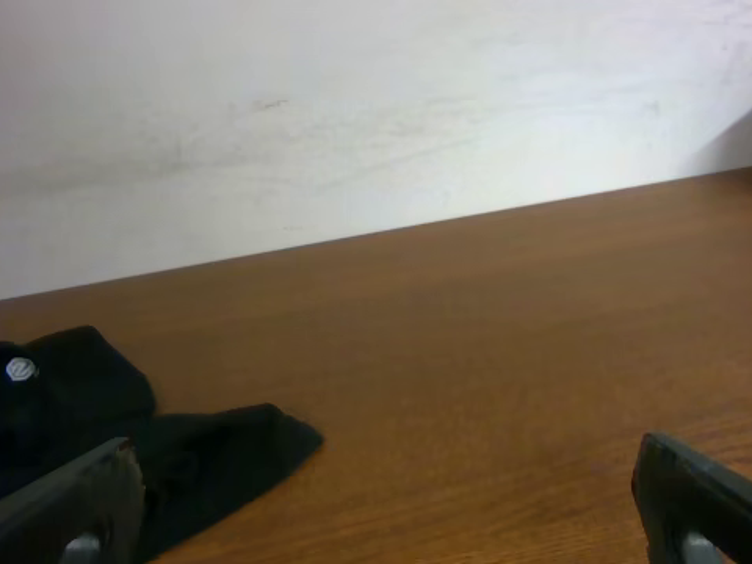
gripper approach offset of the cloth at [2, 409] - 18 cm.
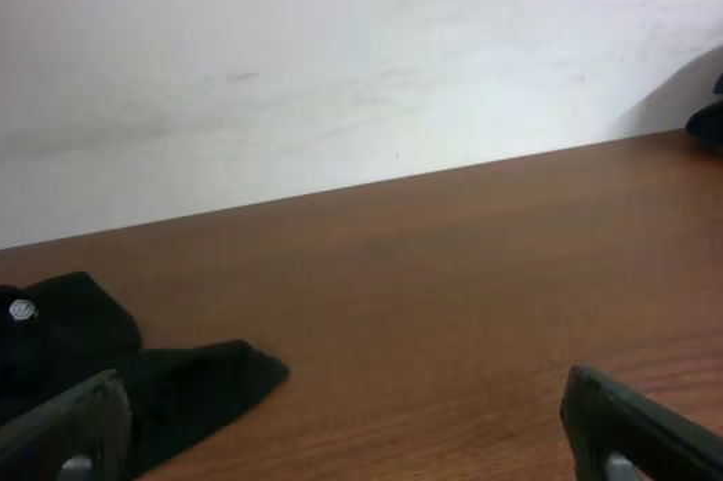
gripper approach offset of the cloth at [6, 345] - 18 cm.
